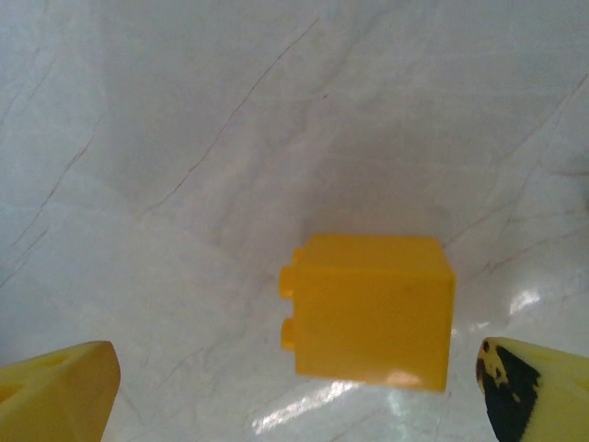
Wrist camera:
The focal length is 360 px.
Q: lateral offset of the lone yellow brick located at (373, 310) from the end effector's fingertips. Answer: It comes to 19 millimeters to the right.
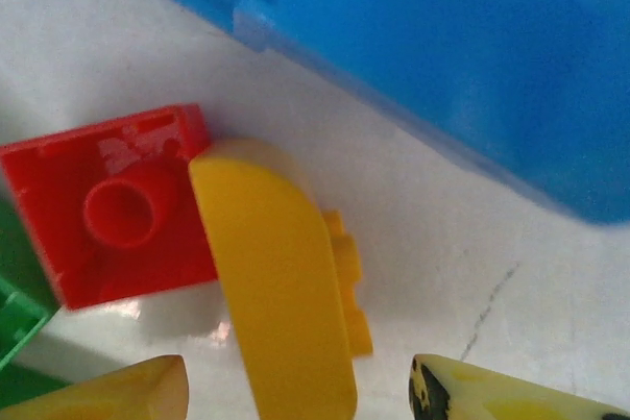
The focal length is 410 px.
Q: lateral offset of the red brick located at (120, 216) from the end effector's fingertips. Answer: It comes to 35 millimeters to the left.
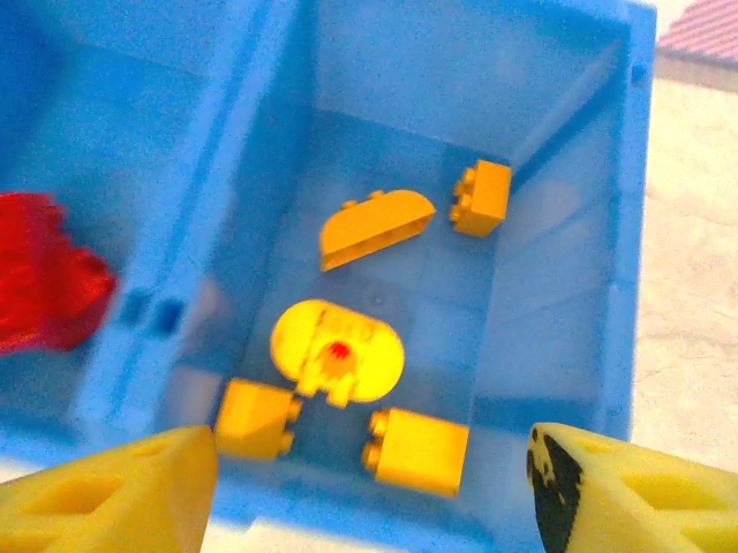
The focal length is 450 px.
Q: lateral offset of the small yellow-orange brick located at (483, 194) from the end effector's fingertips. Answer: It comes to 63 millimeters to the right.
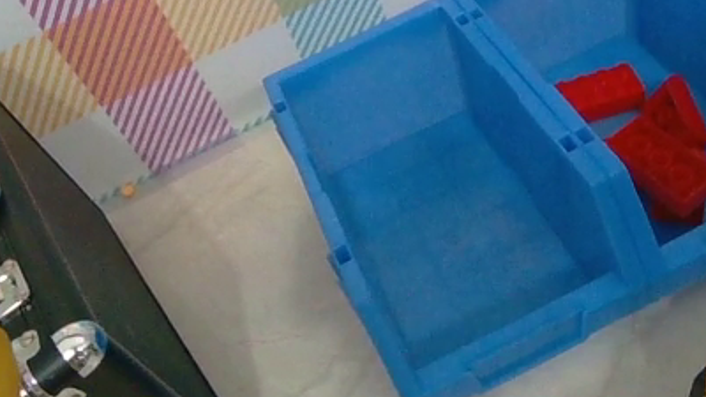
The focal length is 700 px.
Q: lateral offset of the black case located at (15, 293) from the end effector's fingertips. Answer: It comes to 144 millimeters to the left.
